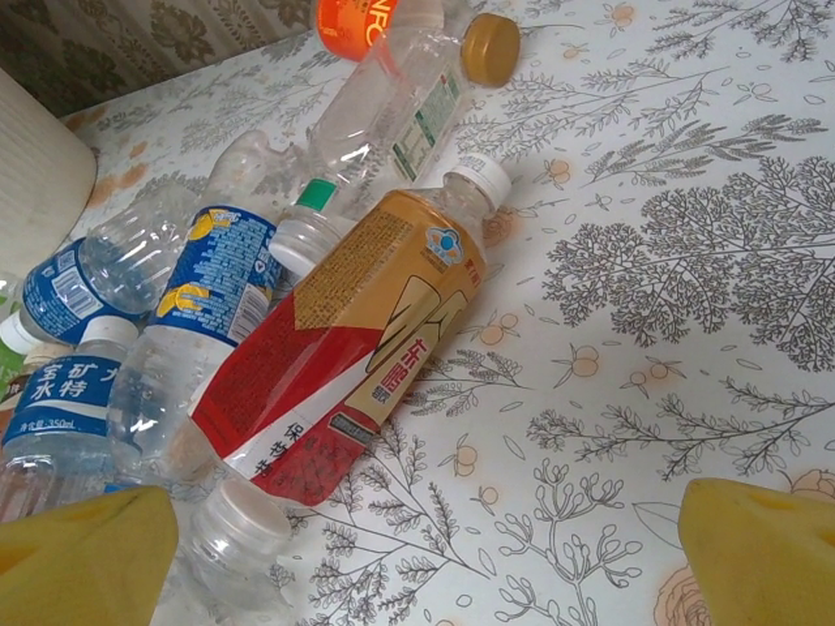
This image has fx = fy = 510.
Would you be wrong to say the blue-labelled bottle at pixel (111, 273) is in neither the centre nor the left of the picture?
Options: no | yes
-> yes
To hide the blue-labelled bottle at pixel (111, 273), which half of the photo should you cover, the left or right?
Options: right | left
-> left
